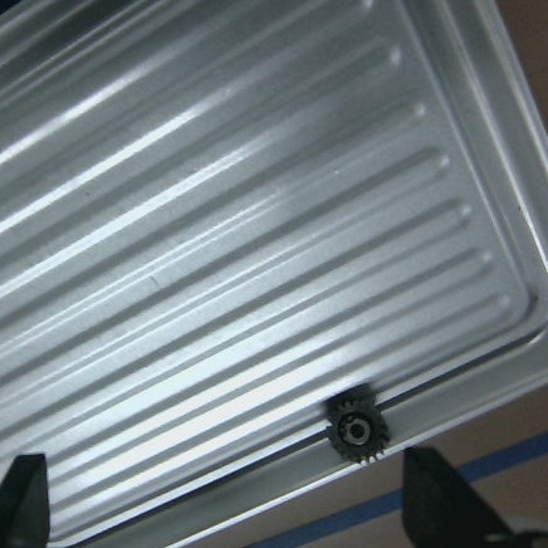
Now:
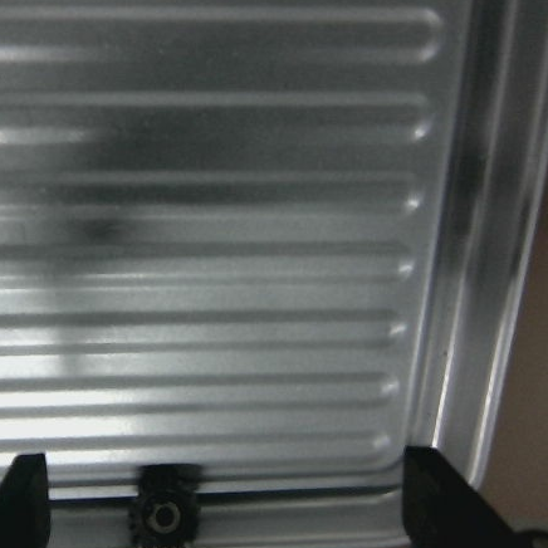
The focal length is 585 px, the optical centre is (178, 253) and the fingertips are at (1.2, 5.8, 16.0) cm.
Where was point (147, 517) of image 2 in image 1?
[344, 436]
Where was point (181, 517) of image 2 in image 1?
[370, 426]
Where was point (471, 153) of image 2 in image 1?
[446, 53]
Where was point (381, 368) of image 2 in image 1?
[469, 246]
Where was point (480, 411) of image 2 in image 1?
out of view
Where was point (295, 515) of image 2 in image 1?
[463, 388]
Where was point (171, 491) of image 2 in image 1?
[352, 411]
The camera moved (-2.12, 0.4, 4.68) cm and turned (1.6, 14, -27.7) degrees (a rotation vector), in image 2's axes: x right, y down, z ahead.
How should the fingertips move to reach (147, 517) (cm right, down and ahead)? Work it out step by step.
Match in image 1: (344, 436)
Lens distortion: small
Corrected for the turn = (344, 436) rotated by (-1.6, -14, 27.7) degrees = (97, 472)
Shift in x = 97 - 147 = -50 px
Pixels from centre = 97 - 178 = -81 px
Depth = (focal length * move right - pixels from centre * move ahead) / shift = (585 * (-2.12) - (-81) * 4.68) / (-50) = (-1240.2 - (-379.08)) / (-50) = -861.12 / (-50) = 17.2 cm
Right of the camera = (x - centre x) * depth / focal length = (147 - 178) * 17.2 / 585 = -0.9 cm
Down from the camera = (y - centre y) * depth / focal length = (517 - 253) * 17.2 / 585 = 7.8 cm
From the fingertips = (right, down, depth) - fingertips = (-0.9, 7.8, 17.2) - (1.2, 5.8, 16.0) = (-2.1, 2.0, 1.2) cm
Is that point where the fingertips would close? no
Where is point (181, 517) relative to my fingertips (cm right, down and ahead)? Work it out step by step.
Match in image 1: (370, 426)
Lens distortion: small
Corrected for the turn = (370, 426) rotated by (-1.6, -14, 27.7) degrees = (125, 473)
Shift in x = 125 - 181 = -56 px
Pixels from centre = 125 - 178 = -53 px
Depth = (focal length * move right - pixels from centre * move ahead) / shift = (585 * (-2.12) - (-53) * 4.68) / (-56) = (-1240.2 - (-248.04)) / (-56) = -992.16 / (-56) = 17.7 cm
Right of the camera = (x - centre x) * depth / focal length = (181 - 178) * 17.7 / 585 = 0.1 cm
Down from the camera = (y - centre y) * depth / focal length = (517 - 253) * 17.7 / 585 = 8.0 cm
From the fingertips = (right, down, depth) - fingertips = (0.1, 8.0, 17.7) - (1.2, 5.8, 16.0) = (-1.1, 2.2, 1.7) cm
Is that point where the fingertips would close? no
